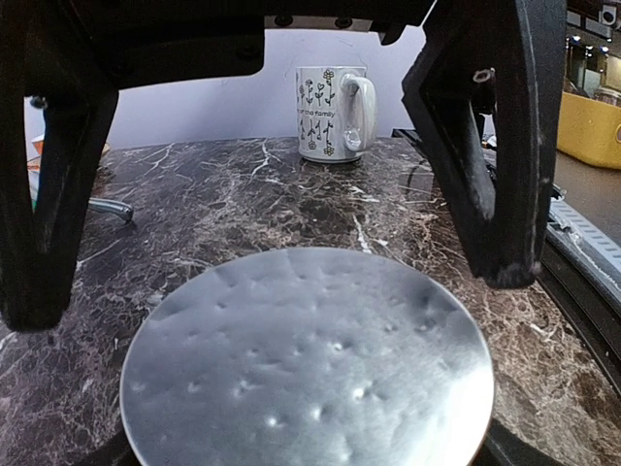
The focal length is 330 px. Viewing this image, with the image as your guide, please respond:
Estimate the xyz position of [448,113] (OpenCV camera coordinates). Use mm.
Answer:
(42, -35, 85)

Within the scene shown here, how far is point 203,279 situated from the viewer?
0.09 metres

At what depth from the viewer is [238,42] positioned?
81 millimetres

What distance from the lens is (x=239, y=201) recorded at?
301mm

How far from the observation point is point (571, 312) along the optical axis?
0.15 m

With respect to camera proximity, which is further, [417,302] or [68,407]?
[68,407]

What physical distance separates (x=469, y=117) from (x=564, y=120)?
0.61 meters

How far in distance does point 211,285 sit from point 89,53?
0.243ft

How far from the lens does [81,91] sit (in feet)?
0.22

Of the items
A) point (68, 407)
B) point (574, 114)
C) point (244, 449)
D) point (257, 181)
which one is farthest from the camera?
point (574, 114)

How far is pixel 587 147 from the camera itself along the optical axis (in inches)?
16.67

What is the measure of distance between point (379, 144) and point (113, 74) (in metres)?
0.45

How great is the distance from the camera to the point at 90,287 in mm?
186

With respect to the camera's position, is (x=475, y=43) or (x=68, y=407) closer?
(x=475, y=43)

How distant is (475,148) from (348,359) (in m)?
0.06

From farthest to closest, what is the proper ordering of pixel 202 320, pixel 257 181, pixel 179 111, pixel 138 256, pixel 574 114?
1. pixel 179 111
2. pixel 574 114
3. pixel 257 181
4. pixel 138 256
5. pixel 202 320

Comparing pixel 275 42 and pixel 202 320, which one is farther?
pixel 275 42

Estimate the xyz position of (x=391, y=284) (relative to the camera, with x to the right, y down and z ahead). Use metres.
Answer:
(0.023, 0.013, 0.082)

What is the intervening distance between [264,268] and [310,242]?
0.483 feet

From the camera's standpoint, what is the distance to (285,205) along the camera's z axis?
293 millimetres

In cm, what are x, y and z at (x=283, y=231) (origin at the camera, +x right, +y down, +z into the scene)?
(-1.4, -0.2, 25.0)

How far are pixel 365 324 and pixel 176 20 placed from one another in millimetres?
94

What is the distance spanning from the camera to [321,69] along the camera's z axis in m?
0.34
